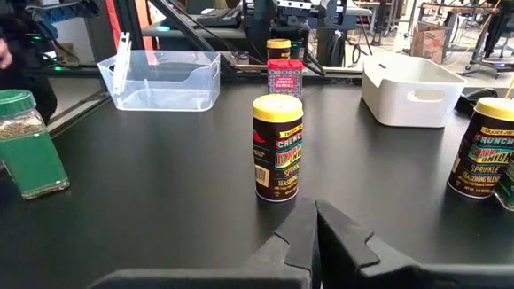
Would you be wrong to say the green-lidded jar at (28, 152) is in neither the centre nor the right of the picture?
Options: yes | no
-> no
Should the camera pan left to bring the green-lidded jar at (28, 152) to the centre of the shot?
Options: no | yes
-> yes
